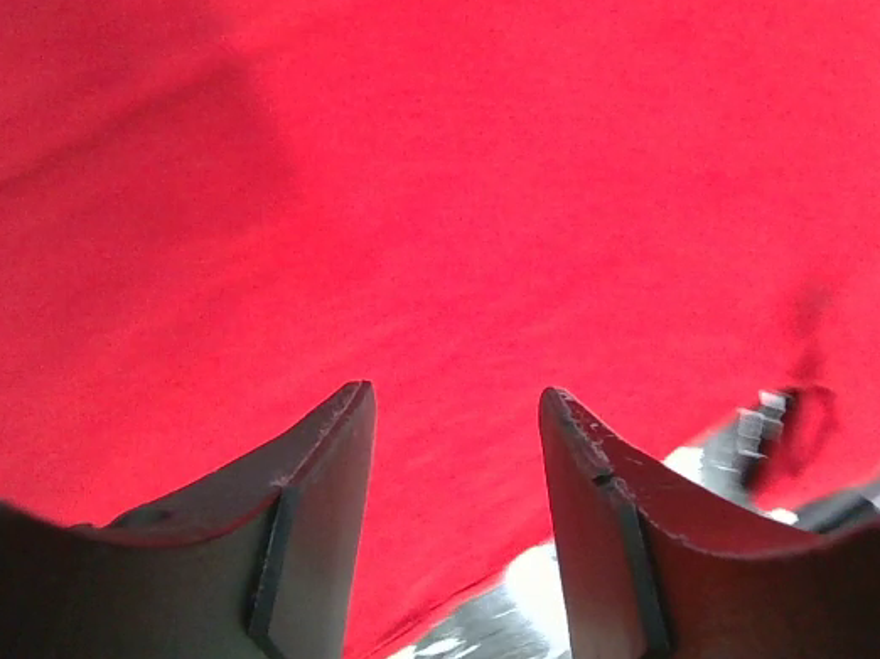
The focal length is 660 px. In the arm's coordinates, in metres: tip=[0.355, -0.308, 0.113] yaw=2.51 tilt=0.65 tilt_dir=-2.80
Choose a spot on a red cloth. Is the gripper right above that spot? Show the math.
Red cloth: pixel (661, 160)
Where the gripper would land: (351, 288)
Gap right in the image ≈ 0.128 m
Gap up in the image ≈ 0.040 m
Image right, in the arm's axes = (cos(yaw), sin(yaw)) = (cos(2.51), sin(2.51)) = (-0.807, 0.590)
Image up, in the arm's axes = (-sin(yaw), cos(yaw)) = (-0.590, -0.807)
Move = gap right · image right + gap up · image up = 0.128 · (-0.807, 0.590) + 0.040 · (-0.590, -0.807) = (-0.127, 0.043) m
Goal = tip + move = (0.355, -0.308) + (-0.127, 0.043) = (0.228, -0.265) m
Length of the move = √((-0.127)² + 0.043²) = 0.134 m
Lined up (within 0.02 m)? 0.134 ≥ 0.02, so no
